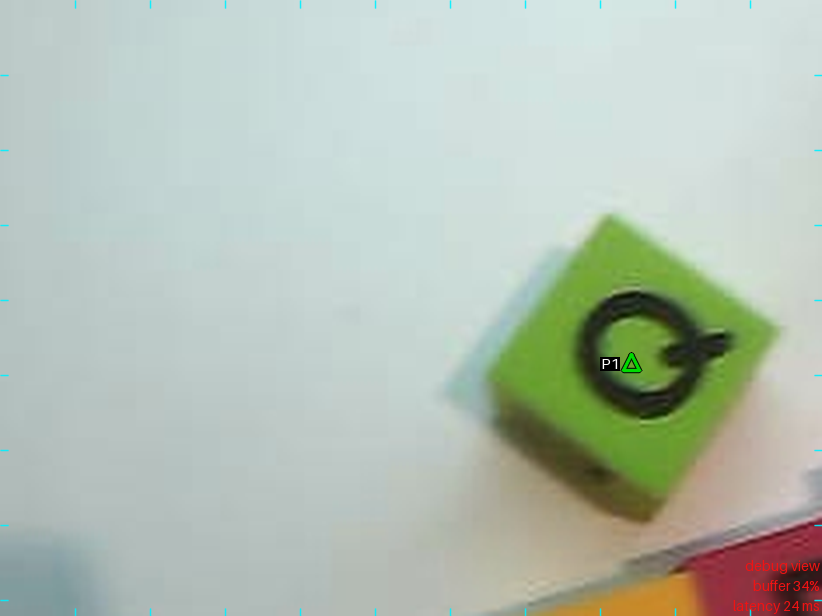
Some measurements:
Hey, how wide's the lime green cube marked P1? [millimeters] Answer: 53
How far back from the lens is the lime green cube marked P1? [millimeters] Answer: 372
